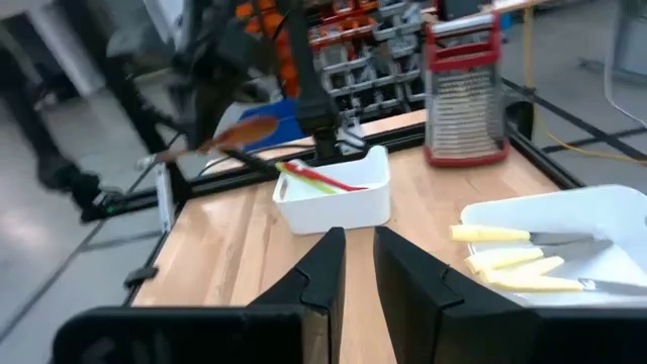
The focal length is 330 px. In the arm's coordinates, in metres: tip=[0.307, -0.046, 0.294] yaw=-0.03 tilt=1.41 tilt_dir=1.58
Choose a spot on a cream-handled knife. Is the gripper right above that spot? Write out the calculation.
Cream-handled knife: pixel (466, 233)
Where the gripper would land: below the image
Offset right in the image: about 0.102 m
Offset up in the image: about 0.200 m
Image right, in the arm's axes = (cos(yaw), sin(yaw)) = (cos(-0.03), sin(-0.03)) = (1.000, -0.030)
Image up, in the arm's axes = (-sin(yaw), cos(yaw)) = (0.030, 1.000)
Move = offset right * image right + offset up * image up = 0.102 * (1.000, -0.030) + 0.200 * (0.030, 1.000) = (0.108, 0.197) m
Target = tip + move = (0.307, -0.046) + (0.108, 0.197) = (0.415, 0.151) m
Length of the move = sqrt(0.108^2 + 0.197^2) = 0.225 m
Lined up (within 0.02 m)? 0.225 >= 0.02, so no
